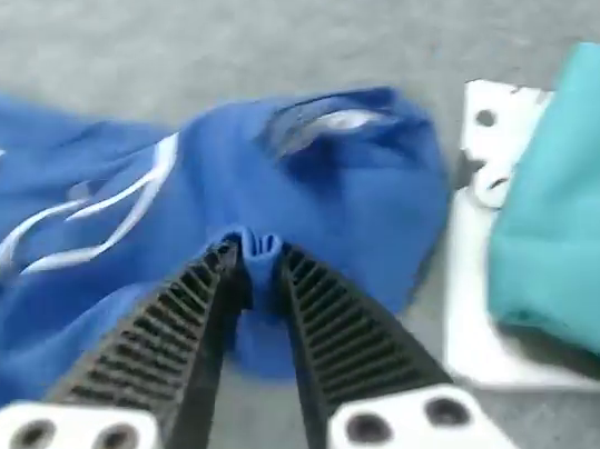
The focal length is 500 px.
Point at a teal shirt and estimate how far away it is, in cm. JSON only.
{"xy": [573, 225], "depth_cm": 22.0}
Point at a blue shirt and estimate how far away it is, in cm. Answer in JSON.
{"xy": [340, 185], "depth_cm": 22.7}
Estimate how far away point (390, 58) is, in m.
0.277
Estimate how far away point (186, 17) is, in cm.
28.7
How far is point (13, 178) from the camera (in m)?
0.240
